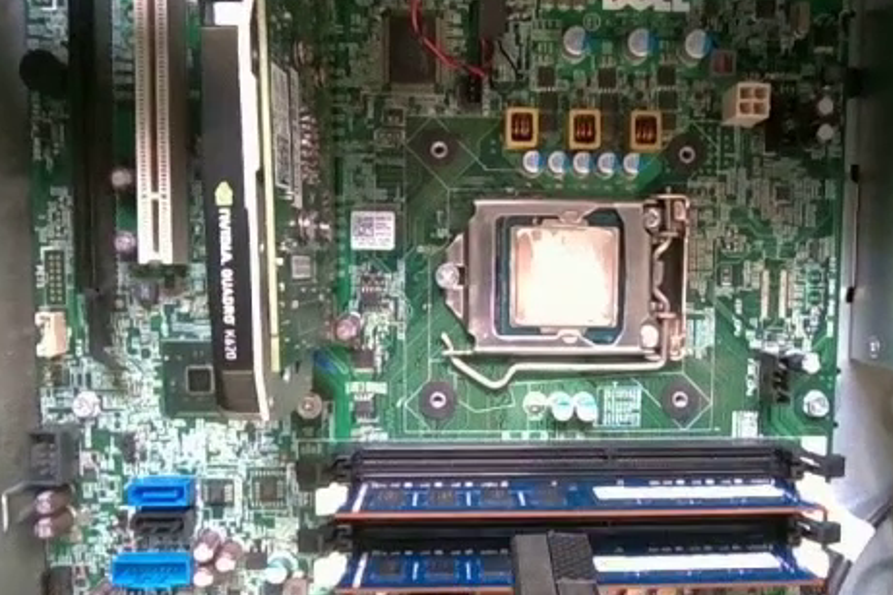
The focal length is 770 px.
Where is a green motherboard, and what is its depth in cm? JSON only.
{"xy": [564, 227], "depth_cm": 22.8}
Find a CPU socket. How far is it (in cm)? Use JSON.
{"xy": [572, 280], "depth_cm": 22.9}
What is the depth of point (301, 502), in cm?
23.5
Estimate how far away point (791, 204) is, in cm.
23.6
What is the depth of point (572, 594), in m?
0.13
